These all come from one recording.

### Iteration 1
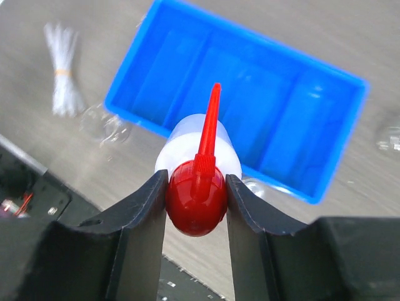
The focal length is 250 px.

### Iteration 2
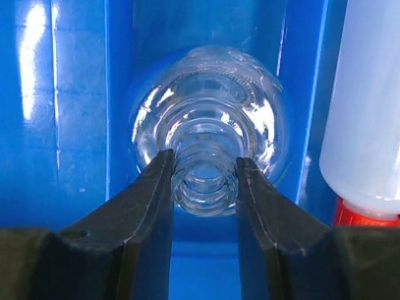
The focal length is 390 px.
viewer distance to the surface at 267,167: 16 centimetres
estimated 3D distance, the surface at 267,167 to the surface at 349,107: 5 centimetres
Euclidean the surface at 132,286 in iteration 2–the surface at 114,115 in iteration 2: 15 centimetres
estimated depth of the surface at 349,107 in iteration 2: 18 centimetres
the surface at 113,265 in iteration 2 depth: 5 centimetres
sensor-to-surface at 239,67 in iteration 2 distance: 15 centimetres
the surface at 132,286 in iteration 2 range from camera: 7 centimetres
